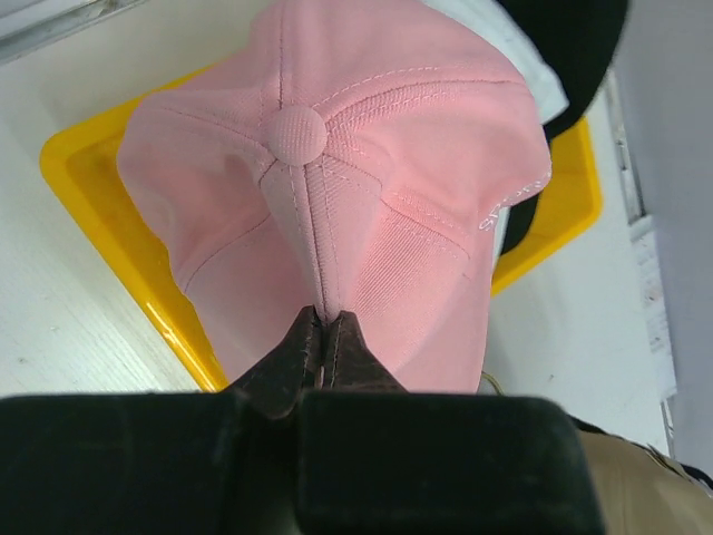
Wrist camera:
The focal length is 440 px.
Please compute the straight-line distance between the yellow tray at [70, 166] and pixel [312, 154]. In millimeters, please. Answer: Approx. 175 millimeters
Would you say the pink cap at [368, 166] sits under 270 millimeters away from the camera? (Y/N) Answer: Y
Can you estimate how far pixel [74, 116] is from the pink cap at [368, 166], in millimeters? Answer: Approx. 242 millimeters
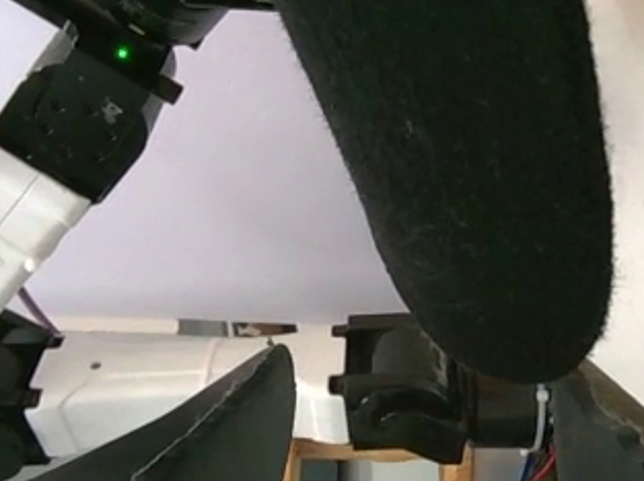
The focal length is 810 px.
Please compute the straight-line distance between pixel [9, 70] and pixel [221, 387]. In millimeters, please. Answer: Approx. 712 millimeters
Would you say pixel [225, 309] sits under 1300 millimeters away from the camera? (Y/N) Answer: Y
Can you estimate how far pixel [225, 309] is from pixel [377, 377], in millimeters? Answer: Approx. 454 millimeters
